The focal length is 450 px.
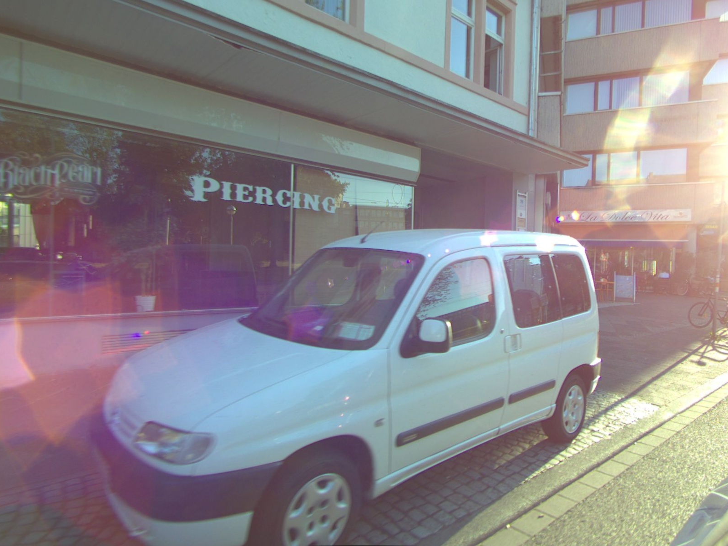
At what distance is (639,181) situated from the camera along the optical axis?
2342 centimetres

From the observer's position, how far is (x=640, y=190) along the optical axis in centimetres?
2338

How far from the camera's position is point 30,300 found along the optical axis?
730cm

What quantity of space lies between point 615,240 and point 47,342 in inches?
976

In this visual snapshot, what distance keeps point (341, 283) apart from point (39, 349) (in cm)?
405

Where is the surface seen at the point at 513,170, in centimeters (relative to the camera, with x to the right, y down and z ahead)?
(365, -241, 1102)

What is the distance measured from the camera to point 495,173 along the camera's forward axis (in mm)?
11365

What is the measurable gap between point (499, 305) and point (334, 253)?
123 cm

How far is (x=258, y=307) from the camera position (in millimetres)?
3392

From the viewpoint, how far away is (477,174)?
11.9 meters

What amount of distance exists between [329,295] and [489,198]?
370 inches

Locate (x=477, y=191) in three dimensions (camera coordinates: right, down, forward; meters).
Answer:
(3.04, -2.11, 12.14)

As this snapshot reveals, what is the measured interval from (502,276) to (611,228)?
2411cm

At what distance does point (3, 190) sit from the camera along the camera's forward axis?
4662 millimetres

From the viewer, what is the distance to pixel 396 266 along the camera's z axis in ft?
9.32

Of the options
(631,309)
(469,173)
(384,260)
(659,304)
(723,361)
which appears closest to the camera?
(384,260)

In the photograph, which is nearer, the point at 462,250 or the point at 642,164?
the point at 462,250

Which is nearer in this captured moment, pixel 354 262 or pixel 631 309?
pixel 354 262

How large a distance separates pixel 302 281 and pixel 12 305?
5.61m

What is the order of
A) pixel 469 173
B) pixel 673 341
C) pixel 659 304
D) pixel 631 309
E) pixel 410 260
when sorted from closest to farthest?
pixel 410 260
pixel 673 341
pixel 469 173
pixel 631 309
pixel 659 304

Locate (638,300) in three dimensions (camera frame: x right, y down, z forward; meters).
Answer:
(10.27, 1.01, 16.96)

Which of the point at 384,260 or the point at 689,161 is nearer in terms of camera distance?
the point at 384,260

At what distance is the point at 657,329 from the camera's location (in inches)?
412
